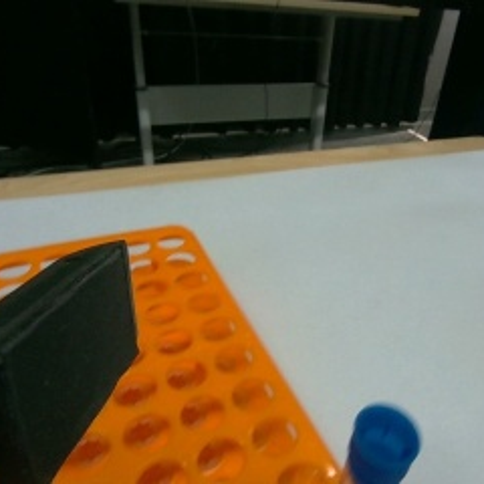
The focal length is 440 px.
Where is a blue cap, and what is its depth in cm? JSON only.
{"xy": [386, 438], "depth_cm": 10.5}
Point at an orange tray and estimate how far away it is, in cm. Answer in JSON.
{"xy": [202, 420], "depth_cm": 18.4}
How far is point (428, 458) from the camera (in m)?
0.23
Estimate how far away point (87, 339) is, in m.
0.07
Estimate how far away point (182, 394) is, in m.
0.19
